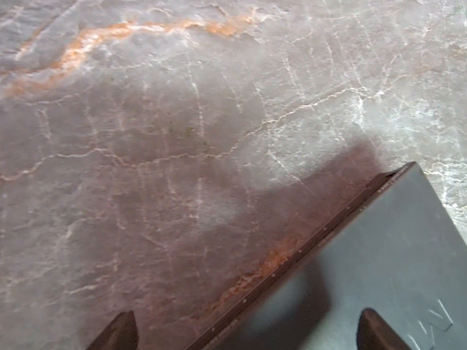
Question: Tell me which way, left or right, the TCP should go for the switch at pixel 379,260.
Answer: right

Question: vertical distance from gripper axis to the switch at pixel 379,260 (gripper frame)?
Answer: up: 0.003 metres

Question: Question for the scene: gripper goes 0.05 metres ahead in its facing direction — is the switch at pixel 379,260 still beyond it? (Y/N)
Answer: N

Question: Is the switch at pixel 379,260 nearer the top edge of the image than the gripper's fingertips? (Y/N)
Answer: Y

